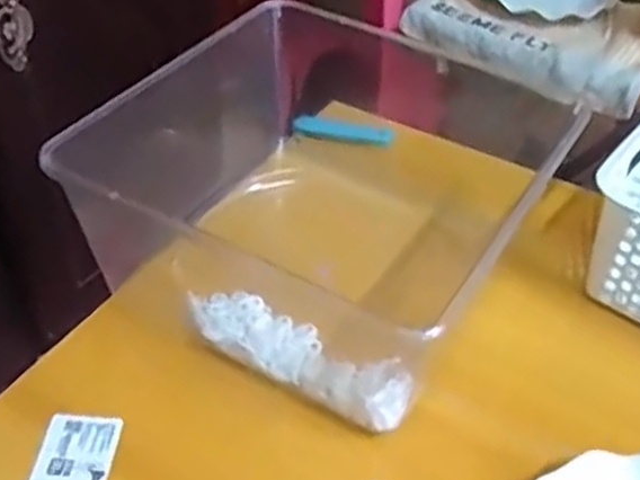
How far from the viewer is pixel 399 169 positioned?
758 millimetres

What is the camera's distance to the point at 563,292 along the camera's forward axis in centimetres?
66.7

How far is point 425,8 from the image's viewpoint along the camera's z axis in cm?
103.1

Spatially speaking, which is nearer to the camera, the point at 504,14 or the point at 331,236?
the point at 331,236

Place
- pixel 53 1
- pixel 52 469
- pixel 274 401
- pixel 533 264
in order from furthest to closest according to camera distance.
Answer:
pixel 53 1 > pixel 533 264 > pixel 274 401 > pixel 52 469

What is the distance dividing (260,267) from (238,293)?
30 millimetres

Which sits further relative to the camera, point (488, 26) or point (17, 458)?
point (488, 26)

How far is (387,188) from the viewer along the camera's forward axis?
0.743 meters

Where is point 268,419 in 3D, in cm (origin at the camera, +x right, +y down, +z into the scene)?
(-3.7, 12.8, 56.6)

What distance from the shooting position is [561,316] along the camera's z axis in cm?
64.6

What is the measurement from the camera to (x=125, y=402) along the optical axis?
1.870 feet

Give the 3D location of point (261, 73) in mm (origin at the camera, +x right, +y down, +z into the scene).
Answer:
(-52, -149, 716)

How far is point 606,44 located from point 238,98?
0.504 metres

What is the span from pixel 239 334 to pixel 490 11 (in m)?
0.618

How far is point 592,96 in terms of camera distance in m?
0.938

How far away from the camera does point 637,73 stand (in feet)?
3.015

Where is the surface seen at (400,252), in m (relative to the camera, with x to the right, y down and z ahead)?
(0.070, 0.011, 0.690)

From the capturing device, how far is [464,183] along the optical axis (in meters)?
0.747

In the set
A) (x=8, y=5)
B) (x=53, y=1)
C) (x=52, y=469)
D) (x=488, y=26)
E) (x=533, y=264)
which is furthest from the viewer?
(x=488, y=26)

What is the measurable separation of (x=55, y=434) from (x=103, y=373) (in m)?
0.060

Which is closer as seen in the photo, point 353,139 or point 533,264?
point 533,264

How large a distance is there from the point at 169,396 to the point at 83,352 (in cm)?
7.4

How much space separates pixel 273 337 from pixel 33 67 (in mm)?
511
